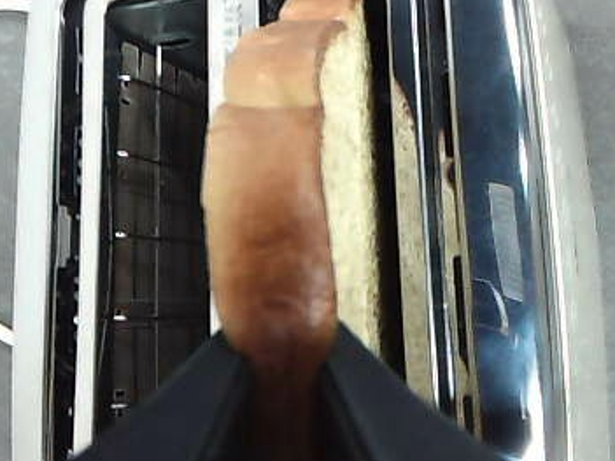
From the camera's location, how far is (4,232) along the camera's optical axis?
0.481 m

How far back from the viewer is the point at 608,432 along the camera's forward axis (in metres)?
0.320

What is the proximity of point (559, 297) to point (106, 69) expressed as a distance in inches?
5.70

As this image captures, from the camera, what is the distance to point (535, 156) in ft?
0.616

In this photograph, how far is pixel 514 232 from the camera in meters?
0.185

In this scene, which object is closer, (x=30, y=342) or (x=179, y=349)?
(x=30, y=342)

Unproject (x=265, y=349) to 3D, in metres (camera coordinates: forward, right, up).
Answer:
(0.105, -0.006, -0.016)

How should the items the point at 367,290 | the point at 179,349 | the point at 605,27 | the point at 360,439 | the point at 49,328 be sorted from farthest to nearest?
the point at 605,27 → the point at 179,349 → the point at 49,328 → the point at 367,290 → the point at 360,439

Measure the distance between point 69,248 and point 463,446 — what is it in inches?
6.82

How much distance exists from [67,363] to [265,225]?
0.493 ft

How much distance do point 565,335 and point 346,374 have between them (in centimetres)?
10.2

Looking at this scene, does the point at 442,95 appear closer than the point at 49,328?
Yes

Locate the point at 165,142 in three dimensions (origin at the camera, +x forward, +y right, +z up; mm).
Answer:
(265, -48, 29)

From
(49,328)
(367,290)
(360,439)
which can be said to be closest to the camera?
(360,439)

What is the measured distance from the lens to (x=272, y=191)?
0.339ft

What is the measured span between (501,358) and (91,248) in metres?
0.121

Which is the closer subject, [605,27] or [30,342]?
[30,342]

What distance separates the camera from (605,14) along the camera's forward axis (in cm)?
35.4

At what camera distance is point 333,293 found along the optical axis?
4.24 inches

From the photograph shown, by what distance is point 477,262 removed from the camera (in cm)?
18.6

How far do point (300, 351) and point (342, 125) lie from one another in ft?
0.250

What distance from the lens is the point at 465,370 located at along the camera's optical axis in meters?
0.185

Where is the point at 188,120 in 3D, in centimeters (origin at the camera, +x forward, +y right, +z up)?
(27.5, -4.2, 3.9)
